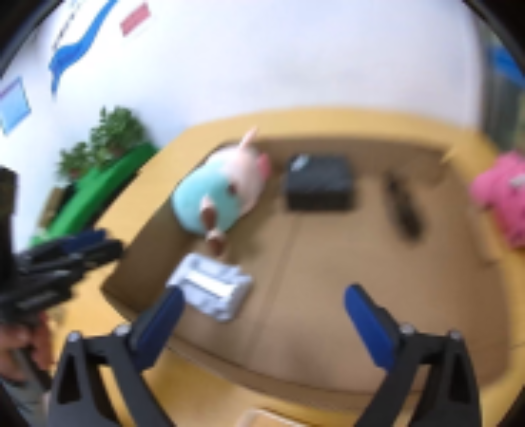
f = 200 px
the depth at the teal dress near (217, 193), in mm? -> Approximately 242 millimeters.
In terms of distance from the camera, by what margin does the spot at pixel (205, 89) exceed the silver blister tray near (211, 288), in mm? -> Approximately 482 millimeters.
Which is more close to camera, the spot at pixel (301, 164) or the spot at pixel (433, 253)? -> The spot at pixel (433, 253).
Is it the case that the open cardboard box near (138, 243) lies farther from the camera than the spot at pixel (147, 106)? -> No.
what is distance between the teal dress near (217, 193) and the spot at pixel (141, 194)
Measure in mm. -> Approximately 384 millimeters.
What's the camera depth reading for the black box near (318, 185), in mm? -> Approximately 262 millimeters.
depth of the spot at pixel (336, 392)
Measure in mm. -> Approximately 128 millimeters.
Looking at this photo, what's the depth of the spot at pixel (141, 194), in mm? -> Approximately 491 millimeters.
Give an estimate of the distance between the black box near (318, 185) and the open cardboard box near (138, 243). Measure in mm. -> Approximately 254 millimeters.
